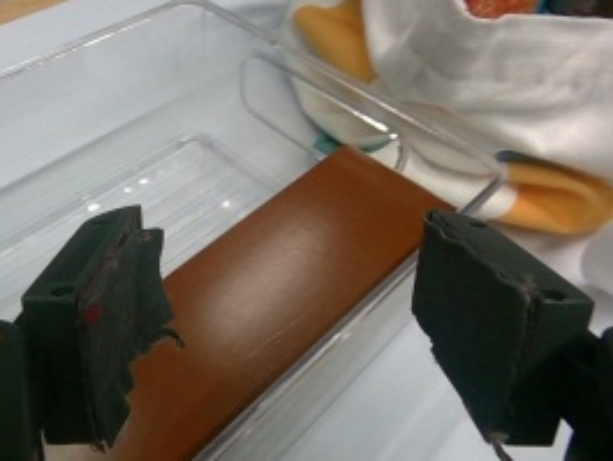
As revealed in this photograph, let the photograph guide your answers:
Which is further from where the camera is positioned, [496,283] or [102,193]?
[102,193]

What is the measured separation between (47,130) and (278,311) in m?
0.202

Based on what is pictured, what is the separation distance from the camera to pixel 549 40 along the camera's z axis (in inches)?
7.39

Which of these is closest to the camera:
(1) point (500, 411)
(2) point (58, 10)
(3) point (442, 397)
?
(1) point (500, 411)

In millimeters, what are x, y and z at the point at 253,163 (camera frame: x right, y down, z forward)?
(-29, -36, 272)

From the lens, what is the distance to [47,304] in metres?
0.063

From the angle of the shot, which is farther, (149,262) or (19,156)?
(19,156)

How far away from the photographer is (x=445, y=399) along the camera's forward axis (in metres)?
0.201

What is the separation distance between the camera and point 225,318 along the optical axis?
14.1cm

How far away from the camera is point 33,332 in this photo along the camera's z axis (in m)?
0.064

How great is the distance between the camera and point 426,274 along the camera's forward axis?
0.098 meters

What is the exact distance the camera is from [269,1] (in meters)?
0.392

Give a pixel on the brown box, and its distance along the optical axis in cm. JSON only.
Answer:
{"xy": [271, 299], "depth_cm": 14.7}

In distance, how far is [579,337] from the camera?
0.074 metres

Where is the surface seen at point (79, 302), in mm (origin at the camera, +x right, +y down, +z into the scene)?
(-31, 10, 65)

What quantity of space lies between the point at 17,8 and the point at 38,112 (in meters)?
0.177

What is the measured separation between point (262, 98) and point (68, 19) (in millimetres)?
166

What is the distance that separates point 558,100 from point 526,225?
0.186 feet
